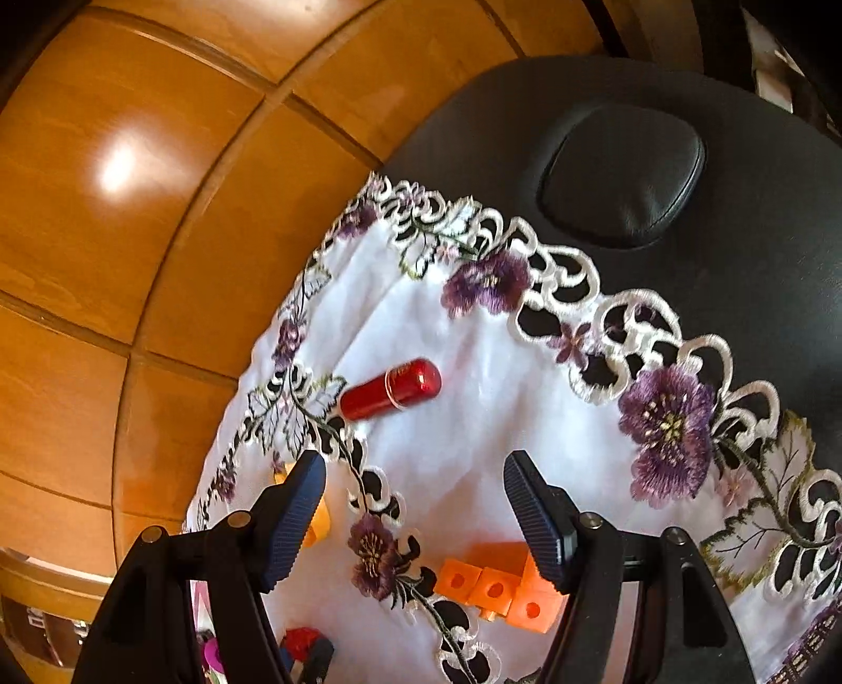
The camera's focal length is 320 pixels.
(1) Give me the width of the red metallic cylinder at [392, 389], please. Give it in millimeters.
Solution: 23 millimeters
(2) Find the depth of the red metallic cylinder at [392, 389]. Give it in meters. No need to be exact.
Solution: 0.19 meters
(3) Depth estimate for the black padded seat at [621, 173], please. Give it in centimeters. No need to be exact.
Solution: 15 centimeters
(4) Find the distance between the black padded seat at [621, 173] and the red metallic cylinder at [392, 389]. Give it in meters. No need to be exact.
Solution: 0.21 meters
